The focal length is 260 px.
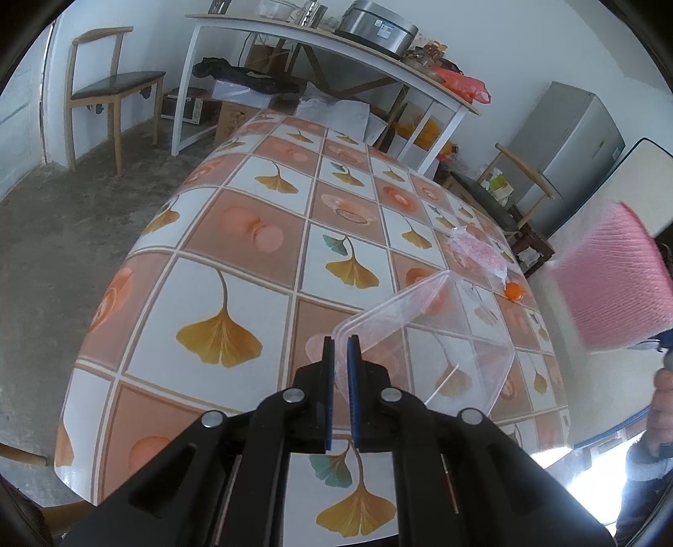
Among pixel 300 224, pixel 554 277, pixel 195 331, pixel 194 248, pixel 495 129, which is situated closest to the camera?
pixel 195 331

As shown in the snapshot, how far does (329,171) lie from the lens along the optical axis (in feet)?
1.18

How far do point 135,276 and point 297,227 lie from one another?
15.2 cm

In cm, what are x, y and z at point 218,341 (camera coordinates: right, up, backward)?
(-7.0, -3.5, -14.1)

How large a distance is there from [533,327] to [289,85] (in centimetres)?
136.2

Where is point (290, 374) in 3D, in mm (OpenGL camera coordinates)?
(-29, -56, -152)

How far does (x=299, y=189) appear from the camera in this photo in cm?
28.9

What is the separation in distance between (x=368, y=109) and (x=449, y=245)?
125.4 cm

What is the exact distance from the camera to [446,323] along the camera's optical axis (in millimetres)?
247

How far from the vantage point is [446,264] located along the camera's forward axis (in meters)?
0.33

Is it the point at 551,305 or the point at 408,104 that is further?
the point at 408,104

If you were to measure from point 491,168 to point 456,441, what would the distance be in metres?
1.57

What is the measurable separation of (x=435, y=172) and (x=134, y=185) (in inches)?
70.72

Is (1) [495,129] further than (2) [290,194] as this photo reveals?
Yes

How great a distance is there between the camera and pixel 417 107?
5.463 ft

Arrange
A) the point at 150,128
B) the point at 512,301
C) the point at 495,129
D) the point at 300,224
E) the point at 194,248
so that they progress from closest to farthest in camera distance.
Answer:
the point at 194,248 → the point at 300,224 → the point at 512,301 → the point at 150,128 → the point at 495,129

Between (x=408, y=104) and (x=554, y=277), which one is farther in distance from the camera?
(x=408, y=104)

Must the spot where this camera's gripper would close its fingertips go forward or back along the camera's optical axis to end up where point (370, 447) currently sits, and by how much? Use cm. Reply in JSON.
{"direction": "back", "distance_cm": 6.4}

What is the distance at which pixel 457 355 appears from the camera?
0.737 feet

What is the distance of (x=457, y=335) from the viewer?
242 mm

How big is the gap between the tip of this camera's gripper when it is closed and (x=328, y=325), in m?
0.06

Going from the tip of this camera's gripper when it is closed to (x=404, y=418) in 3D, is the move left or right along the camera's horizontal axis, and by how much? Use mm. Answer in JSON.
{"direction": "right", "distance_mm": 20}

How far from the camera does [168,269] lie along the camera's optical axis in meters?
0.15

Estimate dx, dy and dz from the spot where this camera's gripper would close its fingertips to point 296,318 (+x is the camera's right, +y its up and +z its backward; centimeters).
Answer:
(-2.7, 1.0, -5.0)

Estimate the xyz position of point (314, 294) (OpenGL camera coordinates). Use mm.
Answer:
(-17, -9, -201)

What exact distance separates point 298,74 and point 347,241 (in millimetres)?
2042

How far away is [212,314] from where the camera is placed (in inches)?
5.92
